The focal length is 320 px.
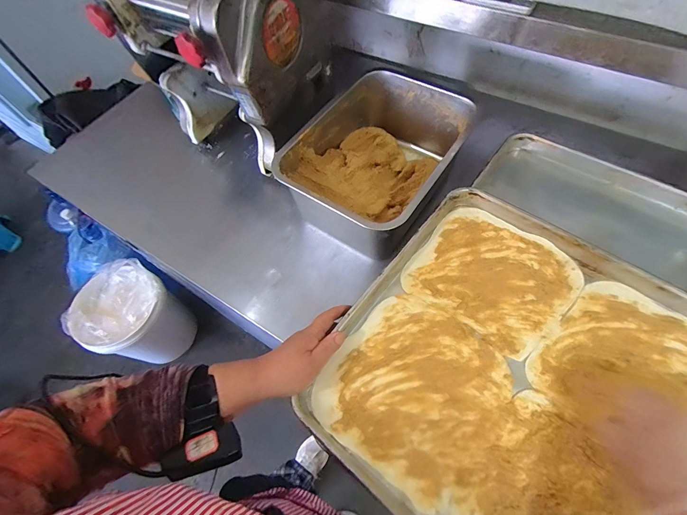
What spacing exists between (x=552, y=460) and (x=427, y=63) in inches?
37.24

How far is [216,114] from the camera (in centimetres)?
80.7

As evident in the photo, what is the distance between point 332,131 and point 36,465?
63.5 cm

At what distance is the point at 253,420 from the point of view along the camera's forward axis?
1.125 meters

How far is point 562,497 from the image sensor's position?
327 millimetres

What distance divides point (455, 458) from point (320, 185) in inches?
19.06

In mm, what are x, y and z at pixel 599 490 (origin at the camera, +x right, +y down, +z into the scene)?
(259, 236, 329)

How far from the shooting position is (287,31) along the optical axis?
54.8 cm

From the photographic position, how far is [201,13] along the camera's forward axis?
0.457 meters

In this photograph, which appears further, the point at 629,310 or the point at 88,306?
the point at 88,306

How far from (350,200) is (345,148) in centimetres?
17.1

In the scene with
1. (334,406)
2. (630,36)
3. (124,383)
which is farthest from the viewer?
(630,36)

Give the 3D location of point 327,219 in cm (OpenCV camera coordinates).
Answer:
(-3.3, -7.8, 66.9)

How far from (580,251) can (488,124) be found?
47.8 centimetres

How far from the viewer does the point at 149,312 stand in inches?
41.56

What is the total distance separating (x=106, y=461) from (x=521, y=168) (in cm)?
68.5

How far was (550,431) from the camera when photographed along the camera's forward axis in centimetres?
35.7

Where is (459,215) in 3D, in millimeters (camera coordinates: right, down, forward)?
(178, -64, 497)

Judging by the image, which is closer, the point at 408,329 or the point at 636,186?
the point at 408,329

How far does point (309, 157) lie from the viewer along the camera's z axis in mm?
627

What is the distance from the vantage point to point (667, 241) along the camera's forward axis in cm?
49.3

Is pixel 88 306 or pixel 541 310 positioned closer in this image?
pixel 541 310

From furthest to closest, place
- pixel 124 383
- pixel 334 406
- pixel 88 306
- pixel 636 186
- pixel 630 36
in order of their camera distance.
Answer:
pixel 88 306
pixel 636 186
pixel 630 36
pixel 334 406
pixel 124 383
